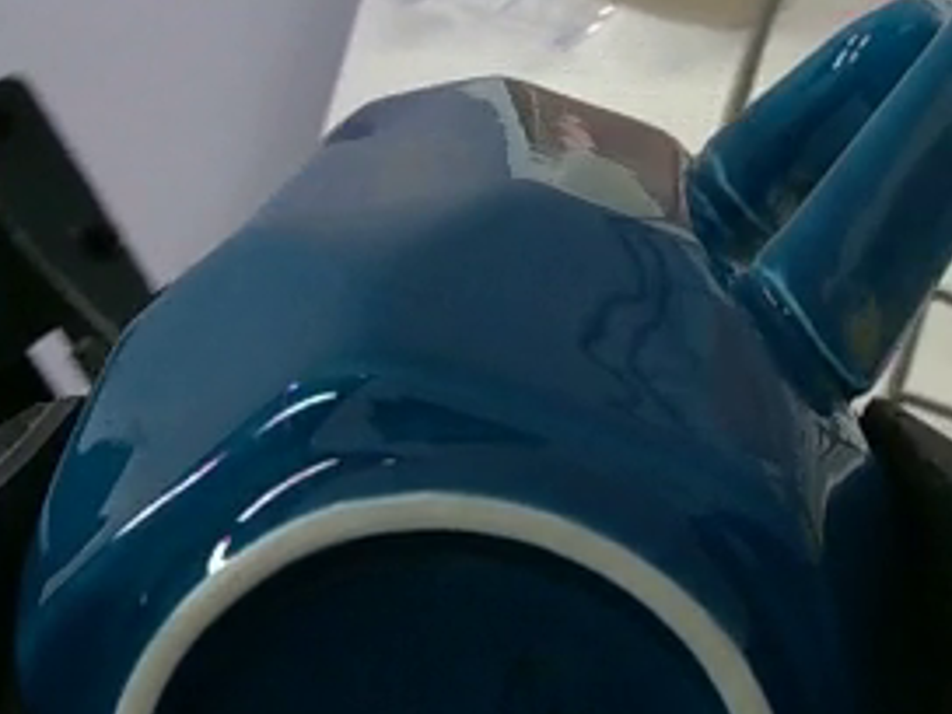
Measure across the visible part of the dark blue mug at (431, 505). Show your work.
Actual span ≈ 6.5 cm
Opposite edges: (47, 505), (887, 505)
Apparent span = 887 - 47 = 840 px
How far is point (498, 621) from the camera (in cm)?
8.6
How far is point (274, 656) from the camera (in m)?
0.09
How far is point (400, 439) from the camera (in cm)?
8.6
